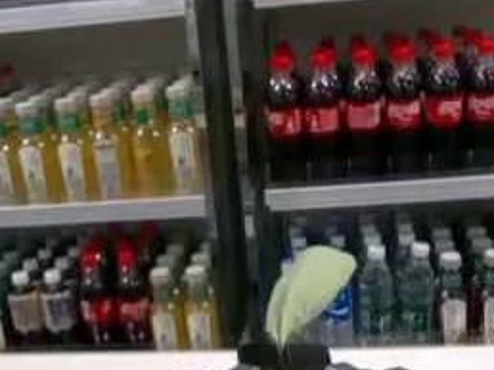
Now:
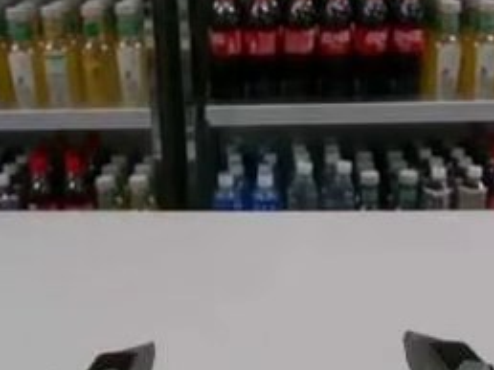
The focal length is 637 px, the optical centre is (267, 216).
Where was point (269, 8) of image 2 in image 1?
[329, 82]
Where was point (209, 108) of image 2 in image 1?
[269, 192]
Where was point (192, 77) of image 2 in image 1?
[249, 160]
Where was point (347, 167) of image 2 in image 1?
[424, 250]
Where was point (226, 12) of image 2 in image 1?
[284, 89]
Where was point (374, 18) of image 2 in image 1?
[446, 85]
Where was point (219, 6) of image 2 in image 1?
[275, 83]
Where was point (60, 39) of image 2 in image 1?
[110, 127]
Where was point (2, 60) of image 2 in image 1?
[52, 152]
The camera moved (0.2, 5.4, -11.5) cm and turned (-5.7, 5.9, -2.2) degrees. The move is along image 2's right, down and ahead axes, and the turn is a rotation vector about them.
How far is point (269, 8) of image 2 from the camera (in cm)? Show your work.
In image 1: (329, 82)
Lens distortion: small
Without the rotation = (329, 82) rotated by (5.7, -5.9, 2.2) degrees = (270, 16)
Disparity in y = 16 - 8 = 8 px, too small to triangulate
Estimated depth ≈ 123.1 cm
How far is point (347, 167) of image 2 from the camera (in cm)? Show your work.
In image 1: (424, 250)
Lens distortion: small
Without the rotation = (424, 250) rotated by (5.7, -5.9, 2.2) degrees = (356, 191)
Disparity in y = 191 - 167 = 24 px
Pixels from centre = 191 - 216 = -25 px
Depth = (focal length * move down - pixels from centre * move ahead) / disparity = (637 * 5.4 - (-25) * (-11.5)) / 24 = (3439.8 - 287.5) / 24 = 3152.3 / 24 = 131.3 cm
